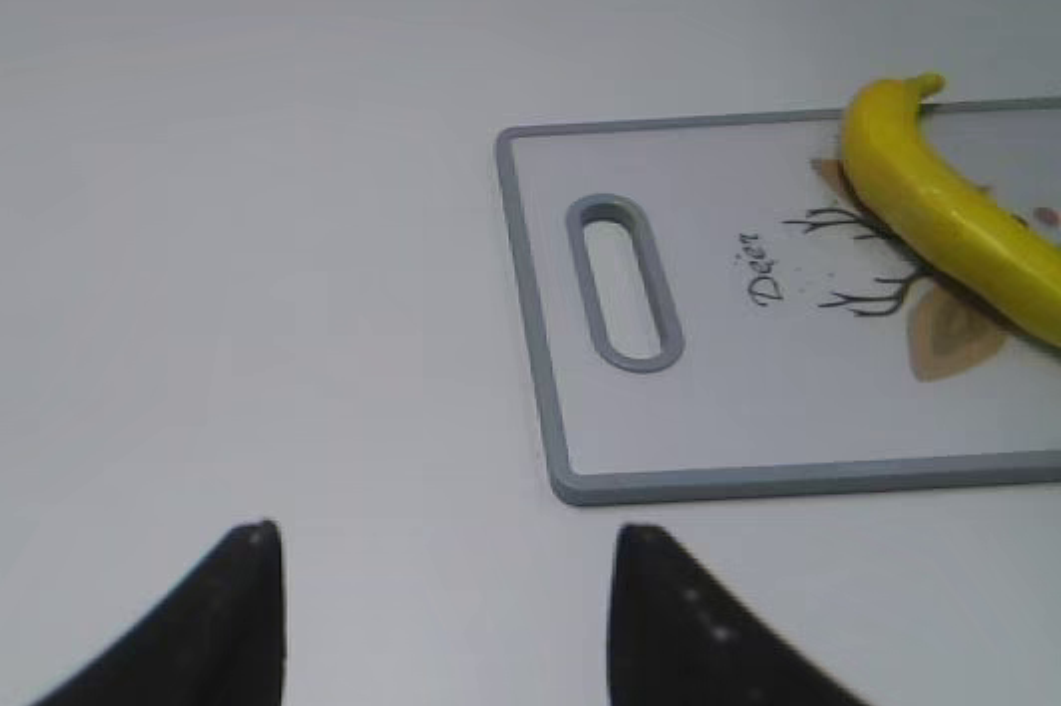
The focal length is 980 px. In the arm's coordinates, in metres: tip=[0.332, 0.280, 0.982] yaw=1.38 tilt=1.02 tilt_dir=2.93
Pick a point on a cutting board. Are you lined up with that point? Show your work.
Cutting board: pixel (762, 346)
Where the gripper would land if lowered vertically: below the image
Error right in the image ≈ 0.146 m
Error up in the image ≈ 0.210 m
Image right, in the arm's axes = (cos(yaw), sin(yaw)) = (cos(1.38), sin(1.38)) = (0.190, 0.982)
Image up, in the arm's axes = (-sin(yaw), cos(yaw)) = (-0.982, 0.190)
Move = error right × image right + error up × image up = 0.146 × (0.190, 0.982) + 0.210 × (-0.982, 0.190) = (-0.178, 0.183) m
Goal = tip + move = (0.332, 0.280) + (-0.178, 0.183) = (0.154, 0.463) m
Length of the move = √((-0.178)² + 0.183²) = 0.255 m
Lined up (within 0.02 m)? 0.255 ≥ 0.02, so no
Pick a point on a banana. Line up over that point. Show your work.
Banana: pixel (944, 216)
Where the gripper would land if lowered vertically: below the image
Error right in the image ≈ 0.223 m
Error up in the image ≈ 0.257 m
Image right, in the arm's axes = (cos(yaw), sin(yaw)) = (cos(1.38), sin(1.38)) = (0.190, 0.982)
Image up, in the arm's axes = (-sin(yaw), cos(yaw)) = (-0.982, 0.190)
Move = error right × image right + error up × image up = 0.223 × (0.190, 0.982) + 0.257 × (-0.982, 0.190) = (-0.210, 0.268) m
Goal = tip + move = (0.332, 0.280) + (-0.210, 0.268) = (0.122, 0.548) m
Length of the move = √((-0.210)² + 0.268²) = 0.340 m
Lined up before moving (within 0.02 m)? 0.340 ≥ 0.02, so no
